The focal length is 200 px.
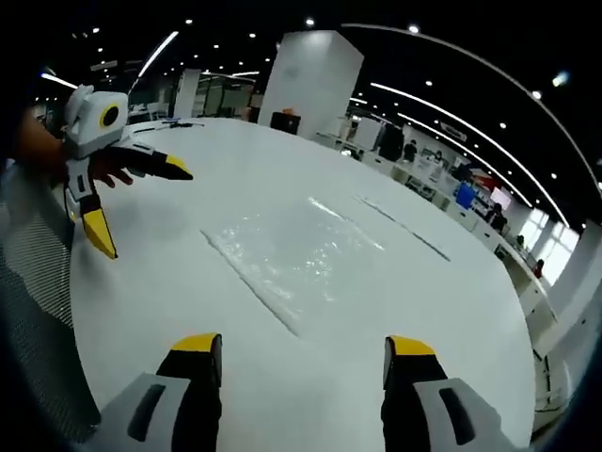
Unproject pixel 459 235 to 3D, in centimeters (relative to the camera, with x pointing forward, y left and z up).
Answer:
(59.8, -61.4, 1.1)

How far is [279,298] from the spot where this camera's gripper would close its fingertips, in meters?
0.07

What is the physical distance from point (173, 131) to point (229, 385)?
99.6cm

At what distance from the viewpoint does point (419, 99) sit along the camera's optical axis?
321.7 centimetres

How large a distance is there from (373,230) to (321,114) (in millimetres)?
2759

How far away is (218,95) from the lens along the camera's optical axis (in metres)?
4.03

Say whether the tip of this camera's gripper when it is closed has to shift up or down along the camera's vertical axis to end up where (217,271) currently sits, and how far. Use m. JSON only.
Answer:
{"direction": "up", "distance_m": 0.022}

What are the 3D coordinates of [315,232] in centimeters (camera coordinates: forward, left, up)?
(29.8, -2.0, 1.0)

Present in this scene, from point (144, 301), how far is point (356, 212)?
1.310 feet

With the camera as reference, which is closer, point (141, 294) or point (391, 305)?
point (141, 294)

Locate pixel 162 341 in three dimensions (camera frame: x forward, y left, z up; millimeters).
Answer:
(109, 108, -79)

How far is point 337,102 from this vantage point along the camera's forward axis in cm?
252.2

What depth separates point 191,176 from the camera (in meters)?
0.23

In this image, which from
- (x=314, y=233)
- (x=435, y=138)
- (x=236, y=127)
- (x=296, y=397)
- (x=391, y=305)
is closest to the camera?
(x=296, y=397)

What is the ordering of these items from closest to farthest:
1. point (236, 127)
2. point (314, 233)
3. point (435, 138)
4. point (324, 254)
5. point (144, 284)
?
1. point (144, 284)
2. point (324, 254)
3. point (314, 233)
4. point (236, 127)
5. point (435, 138)

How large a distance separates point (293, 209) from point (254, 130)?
3.081 ft

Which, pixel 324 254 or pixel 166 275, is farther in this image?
pixel 324 254

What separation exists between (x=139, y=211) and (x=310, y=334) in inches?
10.91

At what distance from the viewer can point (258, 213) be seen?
0.967 feet

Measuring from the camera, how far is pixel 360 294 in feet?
0.72

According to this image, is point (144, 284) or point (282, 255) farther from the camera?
point (282, 255)

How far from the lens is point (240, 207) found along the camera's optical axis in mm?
294

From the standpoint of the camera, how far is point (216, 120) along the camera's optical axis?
3.959ft

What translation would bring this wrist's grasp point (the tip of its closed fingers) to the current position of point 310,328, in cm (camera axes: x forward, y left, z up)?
(3.9, 0.4, -2.6)

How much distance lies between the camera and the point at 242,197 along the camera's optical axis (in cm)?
32.3

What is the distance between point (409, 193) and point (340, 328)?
0.85 meters

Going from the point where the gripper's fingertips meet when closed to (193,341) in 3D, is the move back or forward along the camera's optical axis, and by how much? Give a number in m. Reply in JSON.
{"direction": "back", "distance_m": 0.049}
